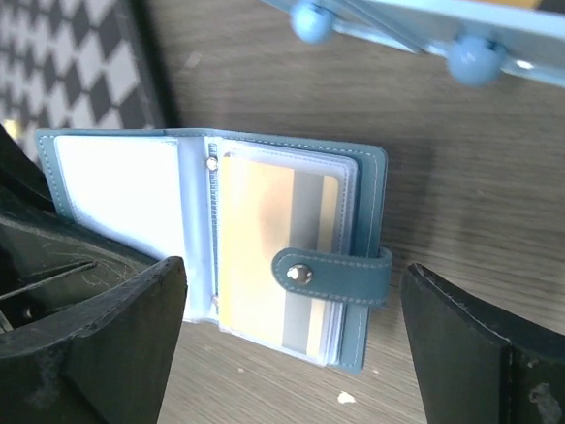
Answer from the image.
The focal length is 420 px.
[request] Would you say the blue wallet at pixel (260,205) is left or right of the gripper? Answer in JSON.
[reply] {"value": "left"}
